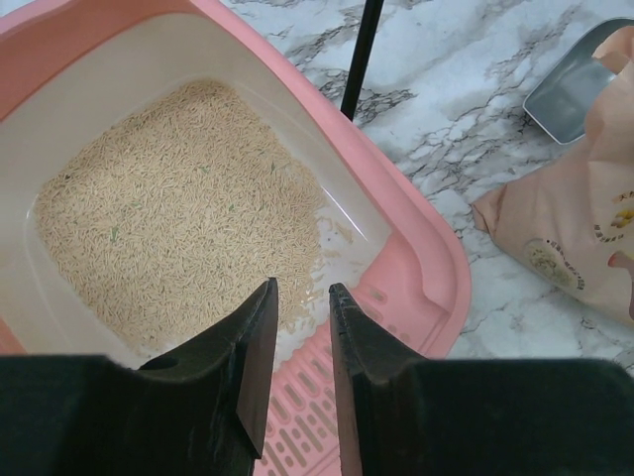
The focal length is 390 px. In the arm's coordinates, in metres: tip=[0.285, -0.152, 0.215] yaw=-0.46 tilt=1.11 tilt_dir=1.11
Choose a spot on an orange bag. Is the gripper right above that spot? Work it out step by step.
Orange bag: at (562, 218)
Spot straight below the gripper: (314, 317)
Gap right in the image: about 0.177 m
Gap up in the image: about 0.062 m
Image right, in the arm's axes = (cos(yaw), sin(yaw)) = (cos(-0.46), sin(-0.46)) = (0.896, -0.444)
Image up, in the arm's axes = (-sin(yaw), cos(yaw)) = (0.444, 0.896)
Move = gap right * image right + gap up * image up = 0.177 * (0.896, -0.444) + 0.062 * (0.444, 0.896) = (0.186, -0.023) m
Goal = tip + move = (0.285, -0.152) + (0.186, -0.023) = (0.471, -0.175) m
Distance to move = sqrt(0.186^2 + (-0.023)^2) = 0.187 m
Lined up (within 0.02 m)? 0.187 >= 0.02, so no
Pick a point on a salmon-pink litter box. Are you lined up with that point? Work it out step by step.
Salmon-pink litter box: at (84, 63)
Spot straight below the gripper: (314, 317)
Gap right in the image: about -0.181 m
Gap up in the image: about 0.195 m
Image right, in the arm's axes = (cos(yaw), sin(yaw)) = (cos(-0.46), sin(-0.46)) = (0.896, -0.444)
Image up, in the arm's axes = (-sin(yaw), cos(yaw)) = (0.444, 0.896)
Move = gap right * image right + gap up * image up = -0.181 * (0.896, -0.444) + 0.195 * (0.444, 0.896) = (-0.076, 0.255) m
Goal = tip + move = (0.285, -0.152) + (-0.076, 0.255) = (0.209, 0.103) m
Distance to move = sqrt((-0.076)^2 + 0.255^2) = 0.266 m
Lined up (within 0.02 m)? 0.266 >= 0.02, so no
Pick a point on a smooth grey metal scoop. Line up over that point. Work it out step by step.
Smooth grey metal scoop: at (560, 103)
Spot straight below the gripper: (314, 317)
Gap right in the image: about 0.239 m
Gap up in the image: about 0.200 m
Image right, in the arm's axes = (cos(yaw), sin(yaw)) = (cos(-0.46), sin(-0.46)) = (0.896, -0.444)
Image up, in the arm's axes = (-sin(yaw), cos(yaw)) = (0.444, 0.896)
Move = gap right * image right + gap up * image up = 0.239 * (0.896, -0.444) + 0.200 * (0.444, 0.896) = (0.303, 0.073) m
Goal = tip + move = (0.285, -0.152) + (0.303, 0.073) = (0.588, -0.079) m
Distance to move = sqrt(0.303^2 + 0.073^2) = 0.312 m
Lined up already (within 0.02 m)? 0.312 >= 0.02, so no
